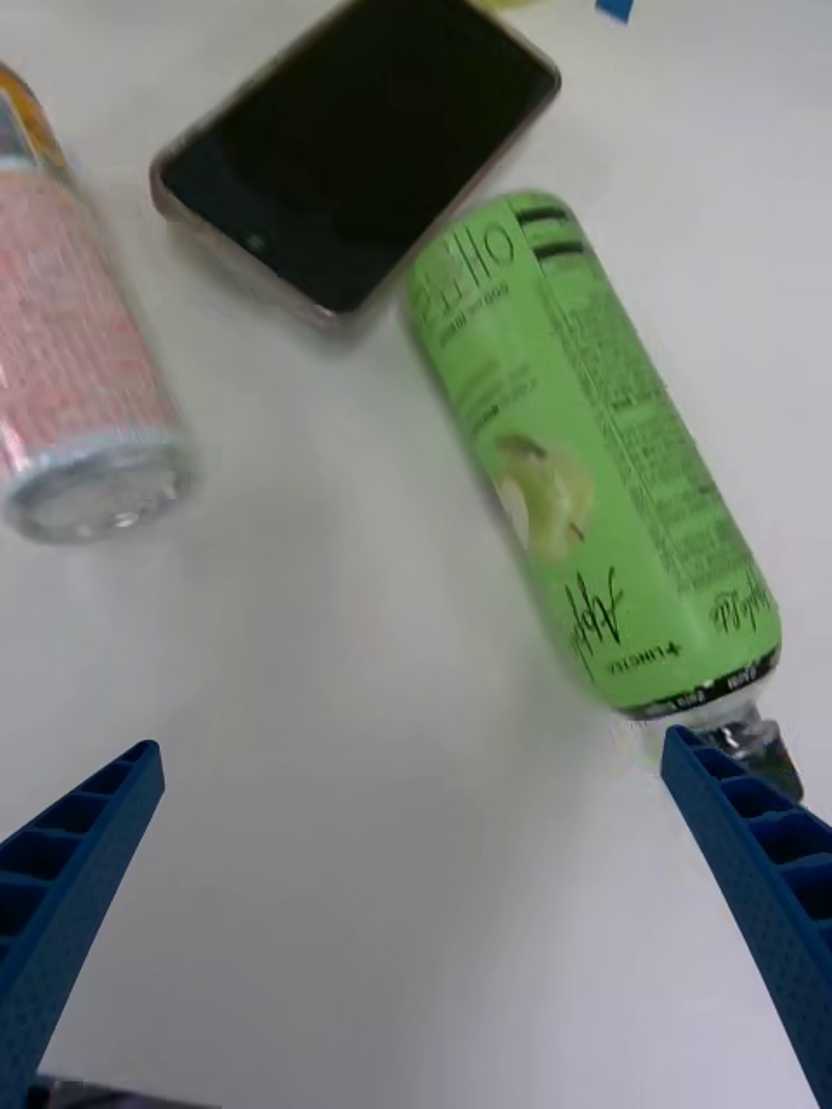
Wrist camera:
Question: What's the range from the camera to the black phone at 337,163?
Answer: It's roughly 22.7 centimeters from the lens.

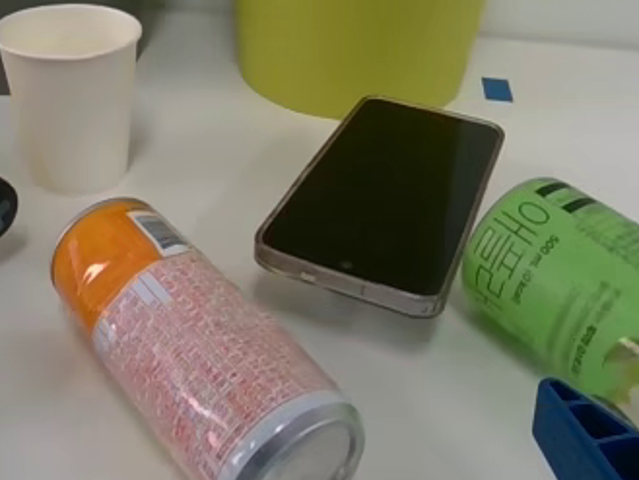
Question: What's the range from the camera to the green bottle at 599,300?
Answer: It's roughly 26.5 centimeters from the lens.

